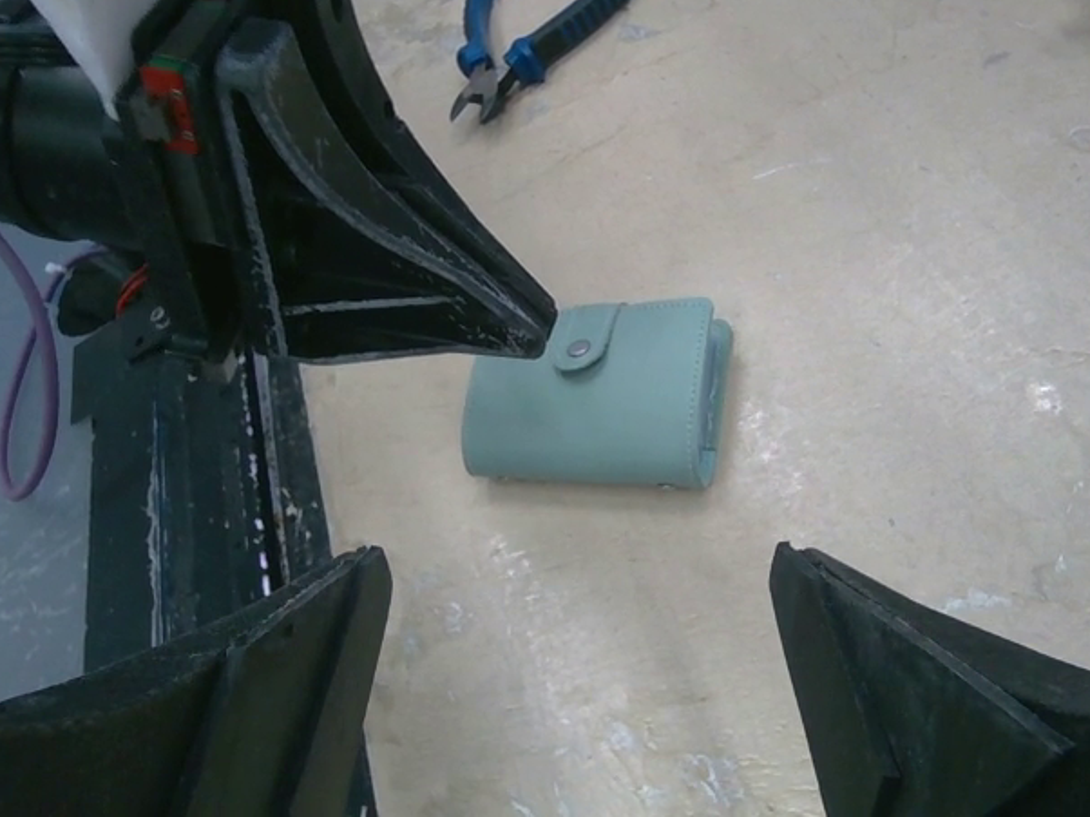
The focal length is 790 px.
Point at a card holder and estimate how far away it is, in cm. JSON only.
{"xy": [596, 413], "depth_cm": 31.1}
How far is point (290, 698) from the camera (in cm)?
9.9
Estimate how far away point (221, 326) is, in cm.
21.1
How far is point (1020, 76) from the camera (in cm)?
33.4
